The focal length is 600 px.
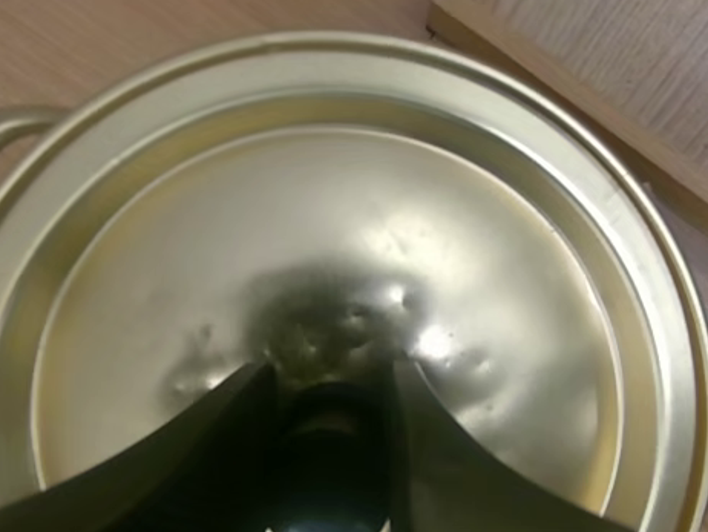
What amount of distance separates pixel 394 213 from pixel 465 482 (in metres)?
0.075

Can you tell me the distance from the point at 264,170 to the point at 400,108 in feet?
0.113

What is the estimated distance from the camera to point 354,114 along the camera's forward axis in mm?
136

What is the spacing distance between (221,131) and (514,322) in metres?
0.081

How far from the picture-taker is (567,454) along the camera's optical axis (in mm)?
142

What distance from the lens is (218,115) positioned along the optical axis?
0.135 m

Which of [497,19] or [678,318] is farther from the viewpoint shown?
[497,19]

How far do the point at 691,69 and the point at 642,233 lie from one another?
0.320 ft

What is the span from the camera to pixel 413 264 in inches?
5.46

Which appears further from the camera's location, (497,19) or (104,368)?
(497,19)

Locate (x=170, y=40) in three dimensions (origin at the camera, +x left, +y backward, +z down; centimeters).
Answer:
(6.4, -21.3, -8.0)

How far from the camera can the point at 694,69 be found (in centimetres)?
19.1

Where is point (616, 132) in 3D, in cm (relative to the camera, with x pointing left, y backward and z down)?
(-8.3, -18.1, -4.2)

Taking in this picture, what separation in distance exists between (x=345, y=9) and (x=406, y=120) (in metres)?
0.094

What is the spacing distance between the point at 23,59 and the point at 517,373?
0.200 meters

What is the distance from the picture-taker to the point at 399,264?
0.139 metres

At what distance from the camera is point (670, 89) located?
193 millimetres

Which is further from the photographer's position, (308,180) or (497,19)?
(497,19)

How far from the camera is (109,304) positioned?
14.2cm

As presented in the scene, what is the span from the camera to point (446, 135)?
13.5 cm

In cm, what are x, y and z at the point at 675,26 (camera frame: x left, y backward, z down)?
(-10.9, -19.1, -8.1)
